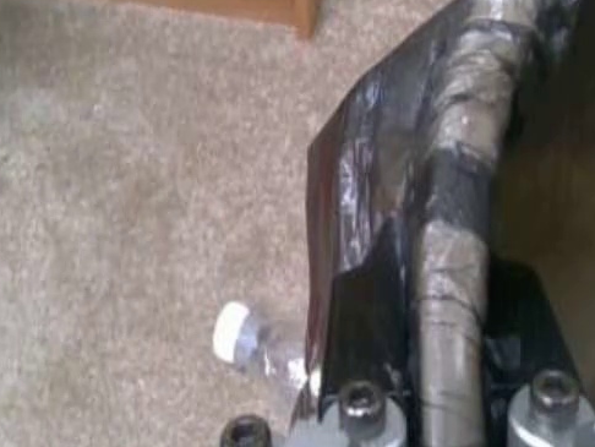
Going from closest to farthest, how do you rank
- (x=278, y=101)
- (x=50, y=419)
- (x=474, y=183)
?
(x=474, y=183) → (x=50, y=419) → (x=278, y=101)

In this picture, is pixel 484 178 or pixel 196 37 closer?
pixel 484 178

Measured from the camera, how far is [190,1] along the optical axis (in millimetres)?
615

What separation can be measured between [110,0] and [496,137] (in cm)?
58.1

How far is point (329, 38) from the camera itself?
593 millimetres

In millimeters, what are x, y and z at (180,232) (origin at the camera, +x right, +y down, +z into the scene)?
(-90, 6, 497)

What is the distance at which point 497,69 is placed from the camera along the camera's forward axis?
0.404 ft

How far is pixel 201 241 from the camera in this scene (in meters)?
0.491

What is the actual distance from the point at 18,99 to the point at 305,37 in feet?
0.856

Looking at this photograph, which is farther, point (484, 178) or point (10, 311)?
point (10, 311)

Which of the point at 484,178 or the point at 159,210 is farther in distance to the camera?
the point at 159,210

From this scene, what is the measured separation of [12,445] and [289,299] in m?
0.199

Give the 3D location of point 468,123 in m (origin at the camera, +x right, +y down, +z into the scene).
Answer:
(0.035, -0.015, 0.120)

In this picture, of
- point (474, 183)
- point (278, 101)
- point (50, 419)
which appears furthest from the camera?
point (278, 101)

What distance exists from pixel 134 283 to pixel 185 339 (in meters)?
0.057

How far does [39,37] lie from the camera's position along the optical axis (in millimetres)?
612

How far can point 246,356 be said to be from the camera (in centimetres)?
42.2

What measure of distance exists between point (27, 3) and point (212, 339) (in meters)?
0.357

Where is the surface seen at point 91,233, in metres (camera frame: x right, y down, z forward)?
(-0.161, 0.006, 0.504)

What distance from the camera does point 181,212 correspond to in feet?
1.659

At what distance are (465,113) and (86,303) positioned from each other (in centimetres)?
40.7

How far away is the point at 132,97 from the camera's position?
56.7 cm

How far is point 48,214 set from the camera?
0.515m
